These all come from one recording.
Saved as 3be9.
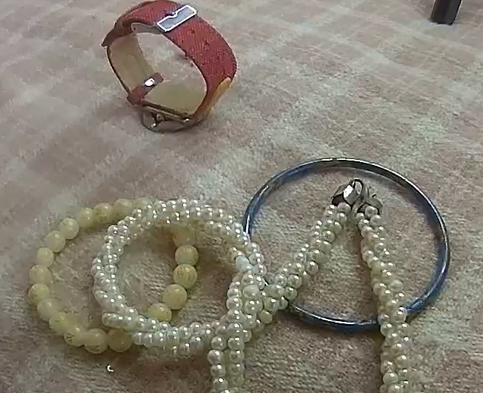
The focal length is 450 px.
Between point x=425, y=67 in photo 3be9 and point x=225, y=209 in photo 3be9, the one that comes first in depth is point x=225, y=209 in photo 3be9.
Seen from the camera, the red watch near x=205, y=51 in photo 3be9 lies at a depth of 16.9 cm.
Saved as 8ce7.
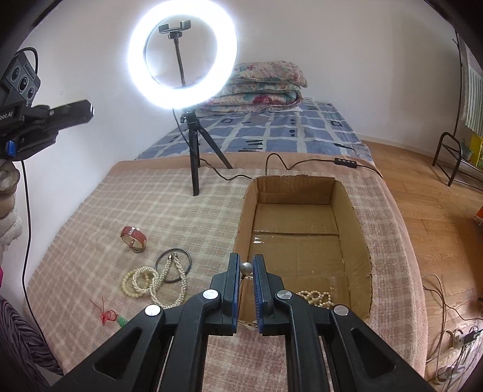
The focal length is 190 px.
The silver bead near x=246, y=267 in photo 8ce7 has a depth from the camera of 12.2 cm.
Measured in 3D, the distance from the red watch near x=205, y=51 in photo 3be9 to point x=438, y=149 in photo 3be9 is 10.0 cm.
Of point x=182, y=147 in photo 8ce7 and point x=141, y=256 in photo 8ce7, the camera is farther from point x=182, y=147 in photo 8ce7.
